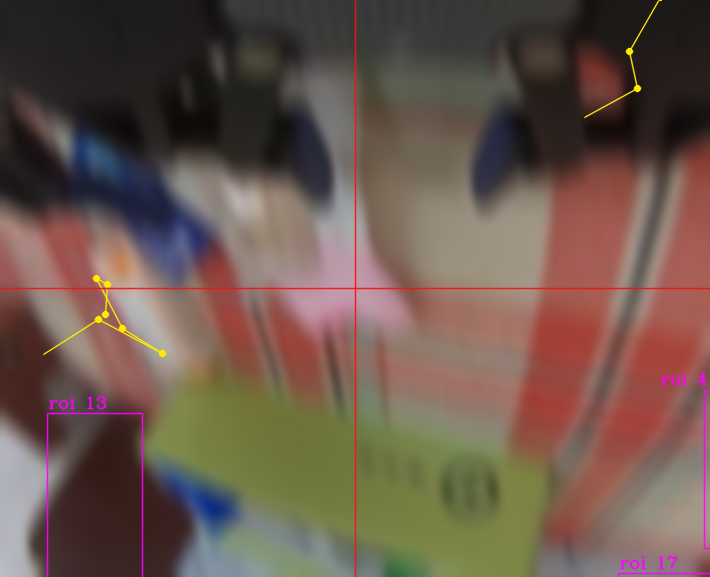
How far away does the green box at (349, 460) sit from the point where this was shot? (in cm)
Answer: 28.8
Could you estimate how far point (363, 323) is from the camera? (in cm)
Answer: 25.5
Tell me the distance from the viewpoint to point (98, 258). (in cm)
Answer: 31.2
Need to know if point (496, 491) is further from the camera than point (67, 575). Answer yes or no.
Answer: no
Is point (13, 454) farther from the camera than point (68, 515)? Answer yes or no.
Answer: yes
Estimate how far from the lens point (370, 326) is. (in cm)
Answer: 25.7
